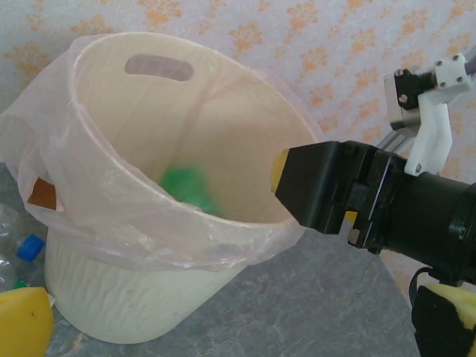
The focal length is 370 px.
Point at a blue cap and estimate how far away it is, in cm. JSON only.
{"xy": [27, 251], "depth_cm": 45.2}
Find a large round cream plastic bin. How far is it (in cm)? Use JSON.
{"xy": [245, 126], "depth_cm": 48.7}
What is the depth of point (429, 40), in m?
0.688
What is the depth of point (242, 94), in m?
0.471
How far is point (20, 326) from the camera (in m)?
0.083
